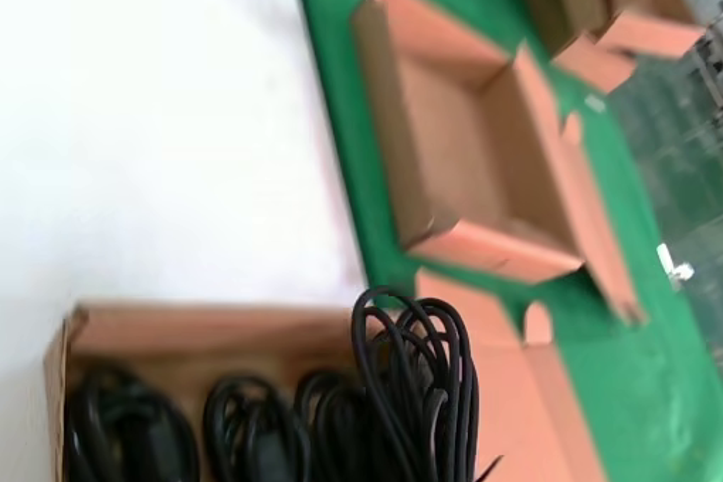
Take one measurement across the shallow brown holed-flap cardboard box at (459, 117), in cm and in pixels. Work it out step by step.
True size: about 23.7 cm
Opposite edges: (434, 6), (496, 272)
Size in pixels = sqrt((496 - 434)^2 + (272 - 6)^2) = 273 px
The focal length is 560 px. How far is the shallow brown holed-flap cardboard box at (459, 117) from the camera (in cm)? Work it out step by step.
Distance from the camera = focal length * true size / size in pixels = 560 * 23.7 / 273 = 48.6 cm
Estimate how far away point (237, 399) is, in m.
0.277
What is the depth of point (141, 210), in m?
0.296
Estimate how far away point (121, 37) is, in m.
0.327
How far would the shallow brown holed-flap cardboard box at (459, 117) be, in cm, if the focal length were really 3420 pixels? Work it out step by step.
Distance from the camera = focal length * true size / size in pixels = 3420 * 23.7 / 273 = 296.9 cm
